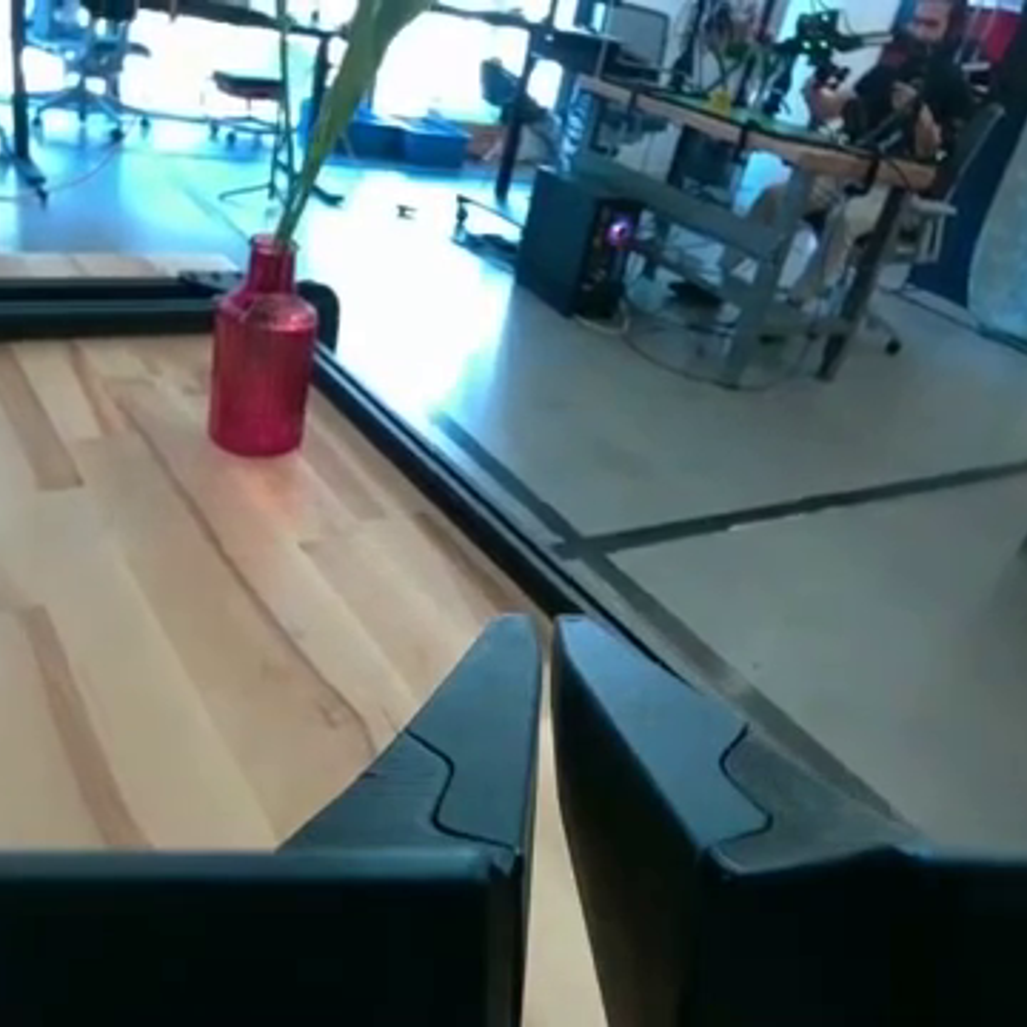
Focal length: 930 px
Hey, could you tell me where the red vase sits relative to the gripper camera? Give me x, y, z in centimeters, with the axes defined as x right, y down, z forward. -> (-12.3, -10.8, 53.6)
